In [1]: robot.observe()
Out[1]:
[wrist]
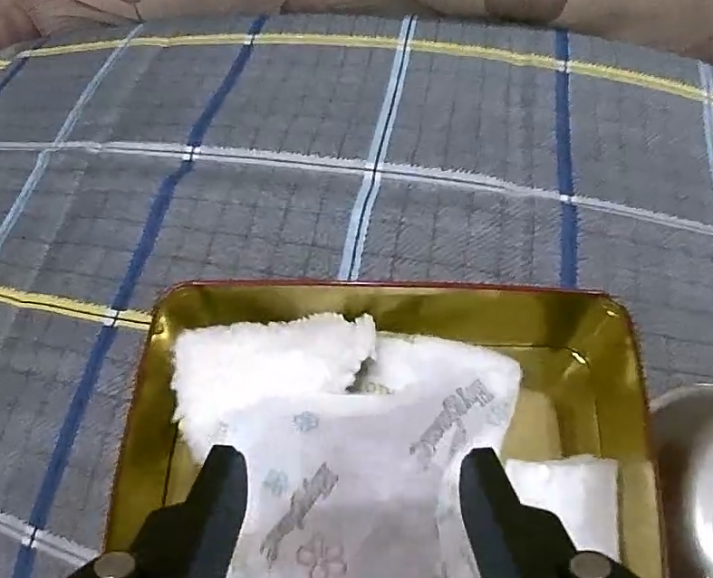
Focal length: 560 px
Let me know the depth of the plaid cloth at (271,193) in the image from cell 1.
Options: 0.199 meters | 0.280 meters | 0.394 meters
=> 0.280 meters
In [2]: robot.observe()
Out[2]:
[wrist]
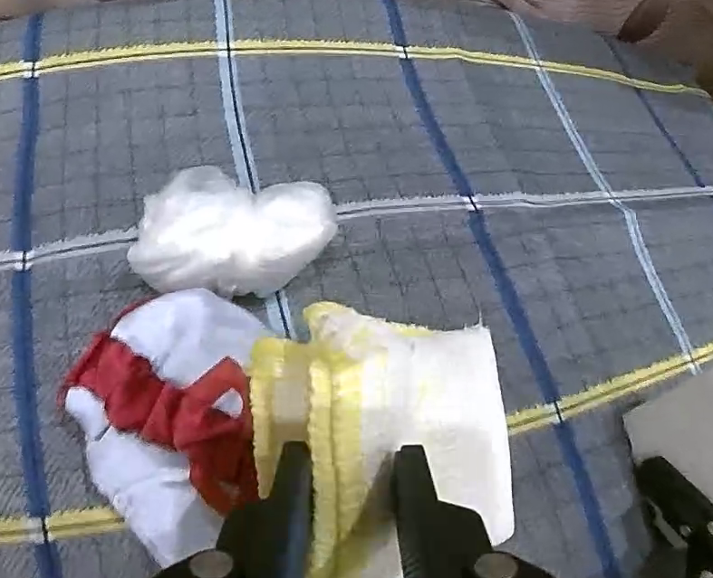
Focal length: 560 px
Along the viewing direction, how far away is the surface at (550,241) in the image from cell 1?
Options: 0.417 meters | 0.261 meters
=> 0.261 meters
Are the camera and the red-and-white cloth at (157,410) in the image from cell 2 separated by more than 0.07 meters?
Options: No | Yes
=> Yes
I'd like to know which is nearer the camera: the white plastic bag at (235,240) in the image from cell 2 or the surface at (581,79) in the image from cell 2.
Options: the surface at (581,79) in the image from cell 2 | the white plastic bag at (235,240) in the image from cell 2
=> the white plastic bag at (235,240) in the image from cell 2
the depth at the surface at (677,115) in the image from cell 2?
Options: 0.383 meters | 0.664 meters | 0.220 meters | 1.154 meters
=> 0.383 meters
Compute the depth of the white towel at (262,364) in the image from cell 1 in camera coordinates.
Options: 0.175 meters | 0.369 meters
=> 0.175 meters
